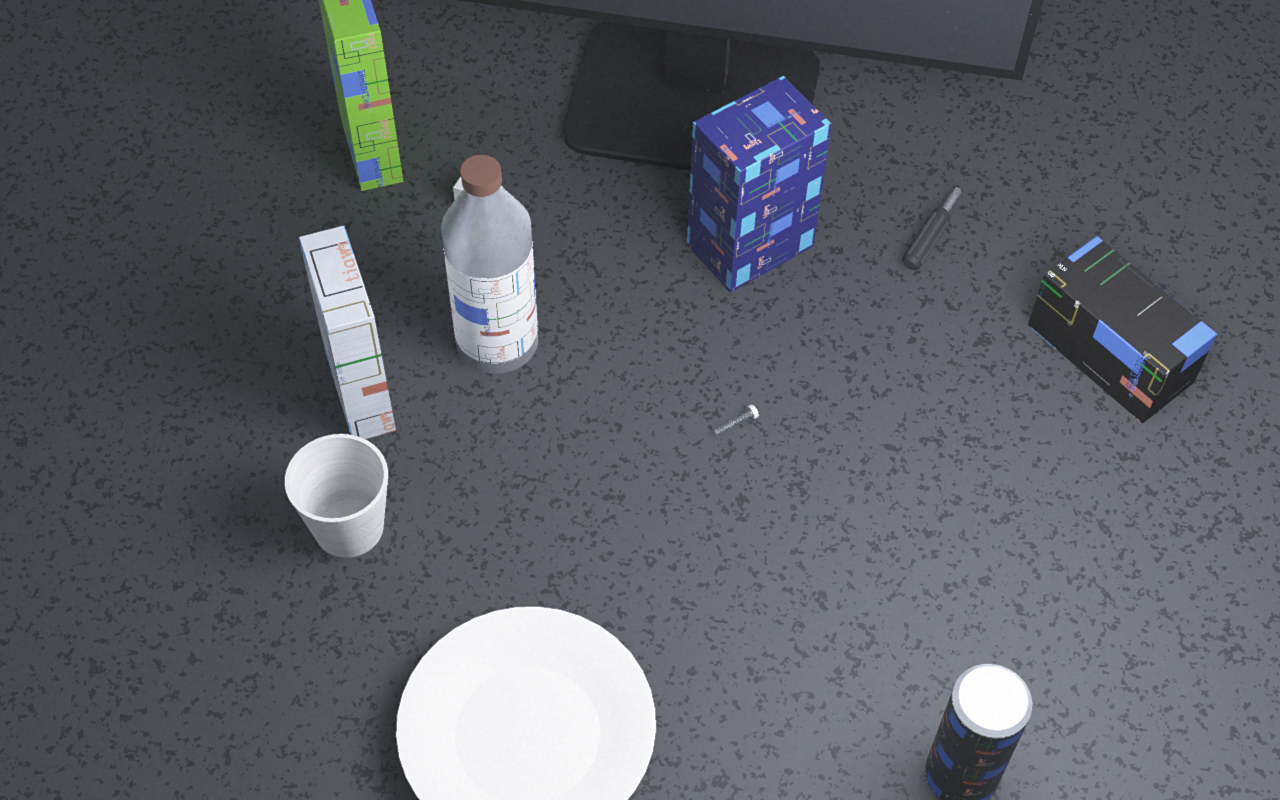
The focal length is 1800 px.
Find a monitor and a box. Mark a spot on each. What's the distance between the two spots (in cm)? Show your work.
Monitor: pixel (706, 71), depth ≈ 163.7 cm
Box: pixel (1120, 329), depth ≈ 143.6 cm
Difference across the image ≈ 40.5 cm
Depth difference = 163.7 − 143.6 = 20.1 cm
Distance = √(difference across the image² + depth difference²) = √(40.5² + 20.1²) = 45.2 cm
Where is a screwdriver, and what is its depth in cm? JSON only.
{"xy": [929, 233], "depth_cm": 155.8}
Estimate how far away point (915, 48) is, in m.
1.552
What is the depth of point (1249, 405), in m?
1.483
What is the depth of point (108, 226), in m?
1.575
